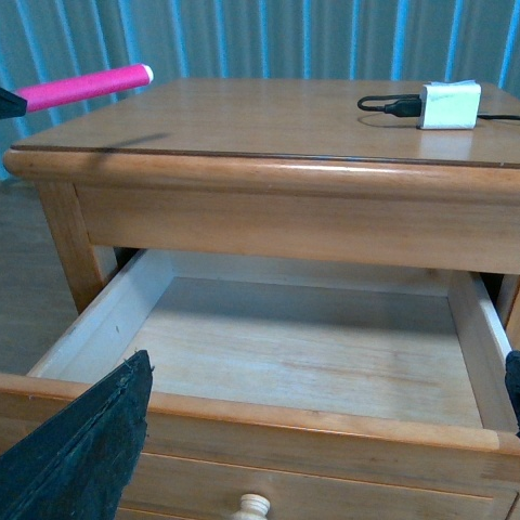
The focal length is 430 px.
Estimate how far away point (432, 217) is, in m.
0.32
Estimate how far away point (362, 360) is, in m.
0.41
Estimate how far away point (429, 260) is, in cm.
33.7
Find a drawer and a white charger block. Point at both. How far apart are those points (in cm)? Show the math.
Drawer: pixel (341, 384), depth: about 38.5 cm
White charger block: pixel (450, 103), depth: about 35.4 cm
Offset in the image plane: about 25.4 cm
Depth offset = 38.5 - 35.4 = 3.1 cm
Total distance = sqrt(offset in the image plane^2 + depth offset^2) = sqrt(25.4^2 + 3.1^2) = 25.6 cm
